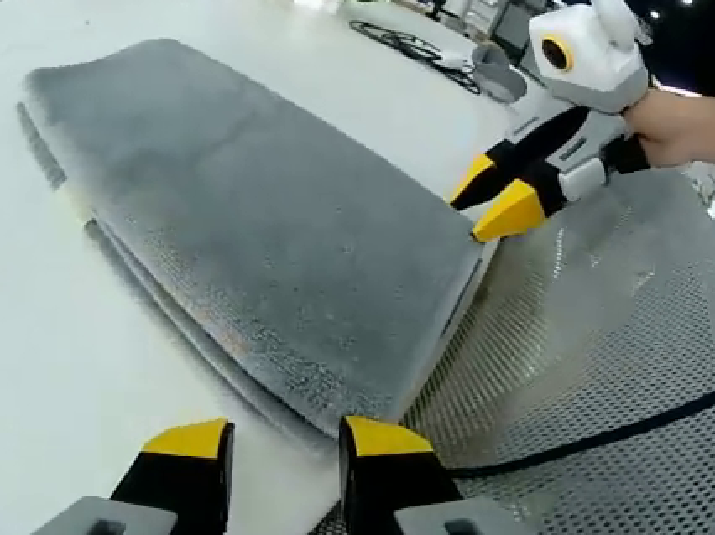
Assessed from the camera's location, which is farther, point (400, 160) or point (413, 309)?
point (400, 160)

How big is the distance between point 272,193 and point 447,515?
17.2 centimetres

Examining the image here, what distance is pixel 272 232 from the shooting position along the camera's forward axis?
172 millimetres

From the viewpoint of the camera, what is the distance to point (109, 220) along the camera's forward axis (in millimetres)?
137

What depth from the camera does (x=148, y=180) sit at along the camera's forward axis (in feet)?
0.52

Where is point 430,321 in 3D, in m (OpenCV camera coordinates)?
(0.037, 0.027, 0.177)

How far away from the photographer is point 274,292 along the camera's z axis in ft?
0.49

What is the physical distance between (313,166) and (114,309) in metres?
0.14

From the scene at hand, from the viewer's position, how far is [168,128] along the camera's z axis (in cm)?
19.1

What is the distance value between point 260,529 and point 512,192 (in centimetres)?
22.1

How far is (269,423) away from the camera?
0.442 feet

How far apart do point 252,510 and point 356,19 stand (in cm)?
94.0

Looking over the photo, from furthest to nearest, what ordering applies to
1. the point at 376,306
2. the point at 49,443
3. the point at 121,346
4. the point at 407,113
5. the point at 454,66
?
the point at 454,66, the point at 407,113, the point at 376,306, the point at 121,346, the point at 49,443

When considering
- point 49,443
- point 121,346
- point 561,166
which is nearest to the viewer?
point 49,443

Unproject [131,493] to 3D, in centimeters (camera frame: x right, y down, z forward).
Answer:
(-4.8, 5.2, 5.6)

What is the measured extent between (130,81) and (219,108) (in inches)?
3.33

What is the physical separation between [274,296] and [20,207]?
164 mm

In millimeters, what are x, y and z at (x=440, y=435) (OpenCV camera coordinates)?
(43, 81, 159)

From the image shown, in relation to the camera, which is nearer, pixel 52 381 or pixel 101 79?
pixel 52 381

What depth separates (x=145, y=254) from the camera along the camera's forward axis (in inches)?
5.28

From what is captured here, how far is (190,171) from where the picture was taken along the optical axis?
176mm

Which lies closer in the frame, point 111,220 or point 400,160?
point 111,220

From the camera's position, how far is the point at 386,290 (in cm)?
17.6
